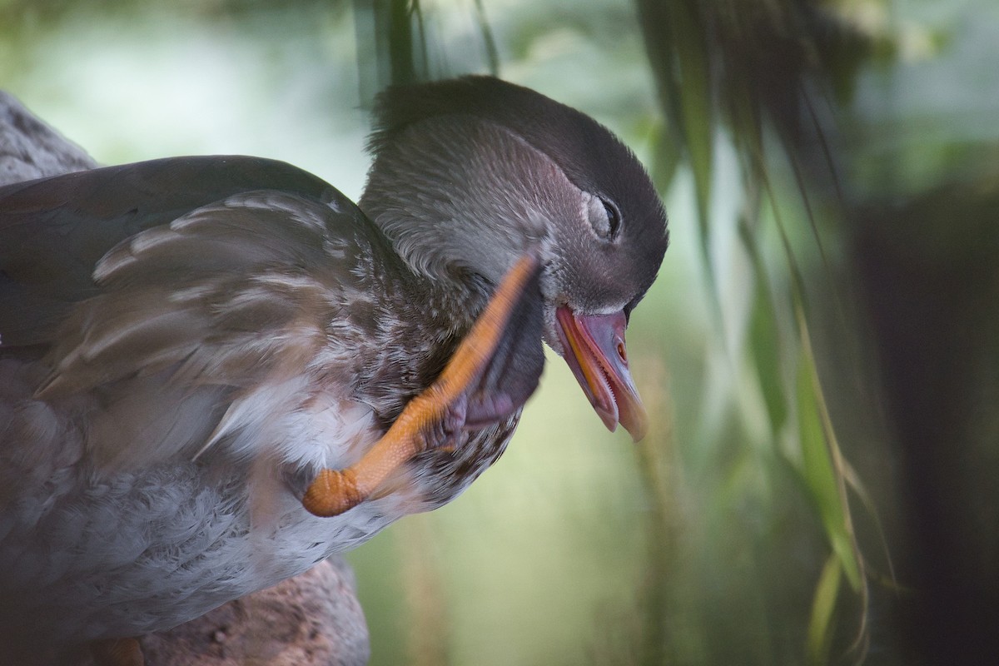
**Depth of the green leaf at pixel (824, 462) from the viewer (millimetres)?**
291 mm

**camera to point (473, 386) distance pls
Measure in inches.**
11.3 in

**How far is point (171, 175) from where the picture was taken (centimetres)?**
30.5 cm

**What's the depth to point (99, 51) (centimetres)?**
27.9 cm

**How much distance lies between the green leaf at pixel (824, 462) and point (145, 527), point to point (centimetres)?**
22.5 cm

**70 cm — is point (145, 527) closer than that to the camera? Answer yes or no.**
Yes

